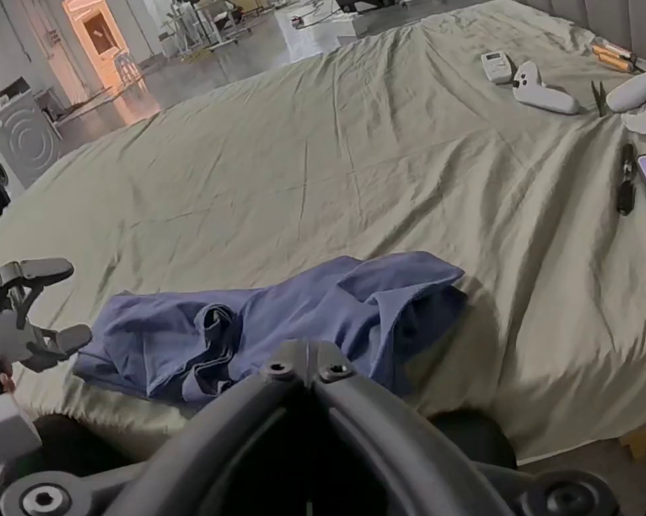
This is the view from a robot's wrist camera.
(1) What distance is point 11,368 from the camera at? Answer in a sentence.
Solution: It's 33.5 cm away.
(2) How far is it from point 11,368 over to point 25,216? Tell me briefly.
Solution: roughly 89.1 cm
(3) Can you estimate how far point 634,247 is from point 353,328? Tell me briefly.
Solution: Close to 28.3 cm.
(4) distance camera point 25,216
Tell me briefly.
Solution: Maybe 96.1 cm.
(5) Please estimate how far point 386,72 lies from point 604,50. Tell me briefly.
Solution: Around 47.7 cm.
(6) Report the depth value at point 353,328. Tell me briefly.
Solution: 28.2 cm from the camera.
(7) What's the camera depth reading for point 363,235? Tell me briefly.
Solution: Approximately 44.5 cm.
